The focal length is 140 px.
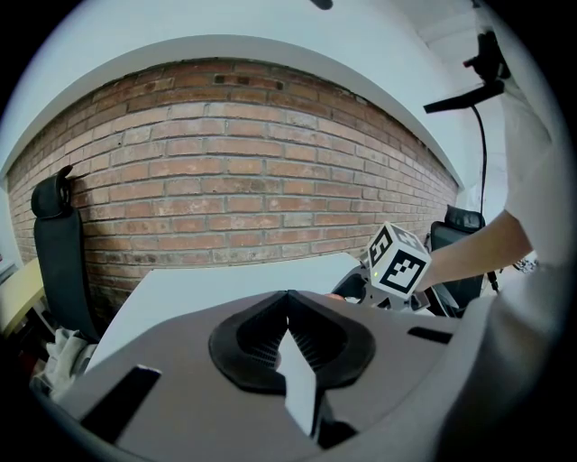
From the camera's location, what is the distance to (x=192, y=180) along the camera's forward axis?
1.142 feet

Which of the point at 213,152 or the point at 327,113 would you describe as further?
the point at 327,113

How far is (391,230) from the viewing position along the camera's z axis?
0.536 feet

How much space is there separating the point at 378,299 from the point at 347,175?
1.584 feet

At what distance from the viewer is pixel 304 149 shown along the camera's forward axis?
1.392 feet

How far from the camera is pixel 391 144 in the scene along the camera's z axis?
53.9 centimetres

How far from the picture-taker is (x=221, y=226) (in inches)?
16.34

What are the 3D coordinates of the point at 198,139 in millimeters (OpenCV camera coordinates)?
(-260, -264, 318)

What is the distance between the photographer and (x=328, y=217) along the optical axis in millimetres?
532

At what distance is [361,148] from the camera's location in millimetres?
490

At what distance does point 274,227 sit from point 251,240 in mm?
92

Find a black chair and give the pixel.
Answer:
[59,254]

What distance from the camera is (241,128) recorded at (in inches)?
13.65

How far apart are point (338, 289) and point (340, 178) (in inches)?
16.25

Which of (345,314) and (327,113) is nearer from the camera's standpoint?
(345,314)

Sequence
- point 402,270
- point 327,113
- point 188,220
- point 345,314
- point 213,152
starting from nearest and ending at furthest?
point 345,314, point 402,270, point 213,152, point 188,220, point 327,113

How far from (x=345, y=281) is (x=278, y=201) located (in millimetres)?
314

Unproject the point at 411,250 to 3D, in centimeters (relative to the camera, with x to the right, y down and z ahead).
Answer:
(15.2, 2.6, 13.0)
